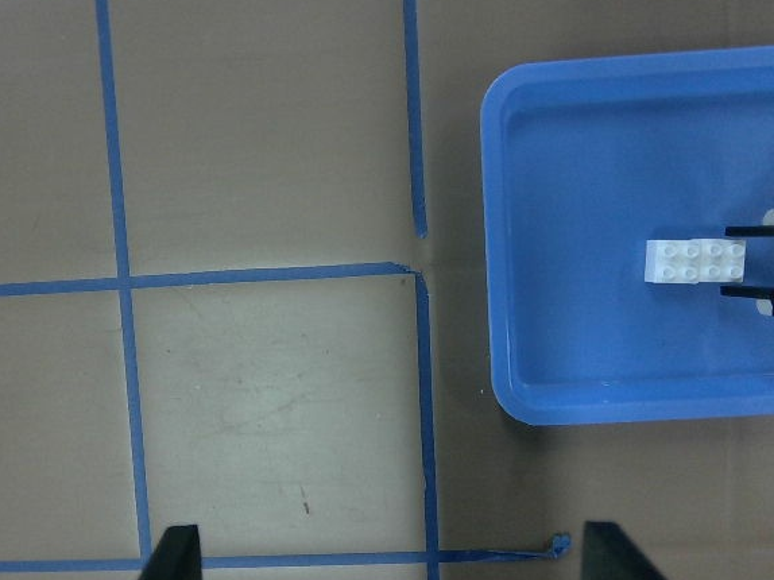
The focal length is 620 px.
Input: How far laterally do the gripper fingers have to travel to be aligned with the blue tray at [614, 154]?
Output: Best guess: 8 in to the right.
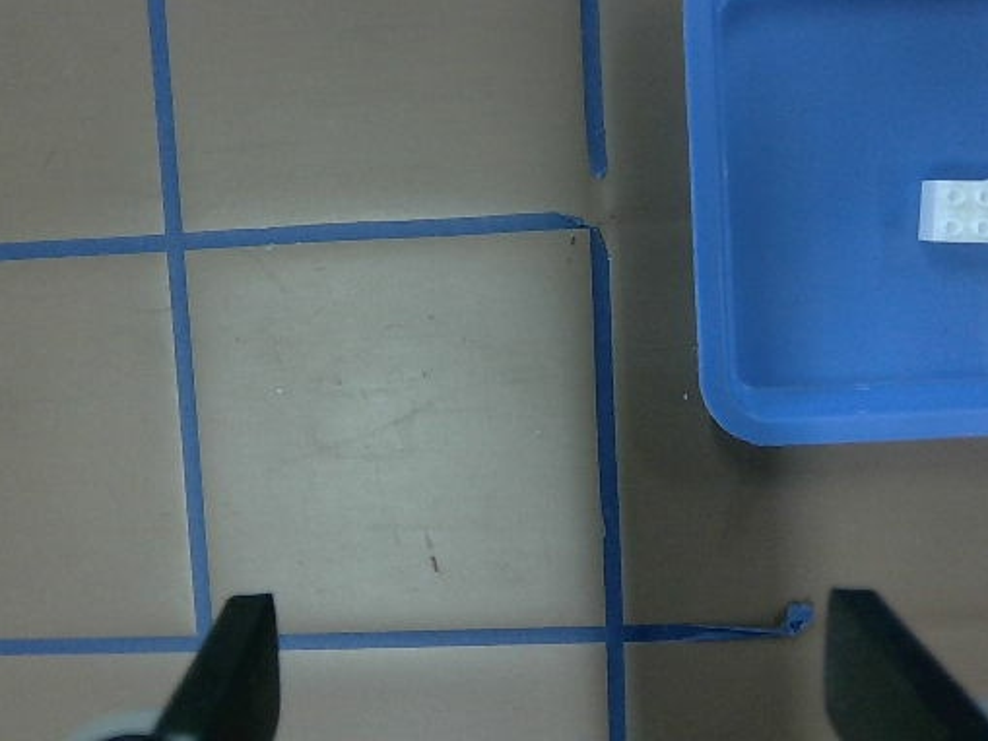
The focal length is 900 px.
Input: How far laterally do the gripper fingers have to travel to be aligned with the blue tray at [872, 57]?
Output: Best guess: 8 in to the right.
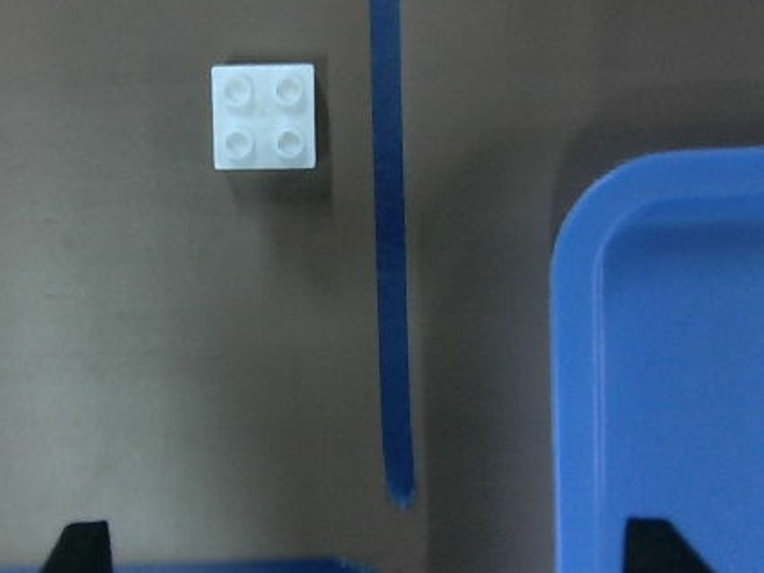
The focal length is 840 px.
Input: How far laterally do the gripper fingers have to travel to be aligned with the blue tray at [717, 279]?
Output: Best guess: 5 in to the right.
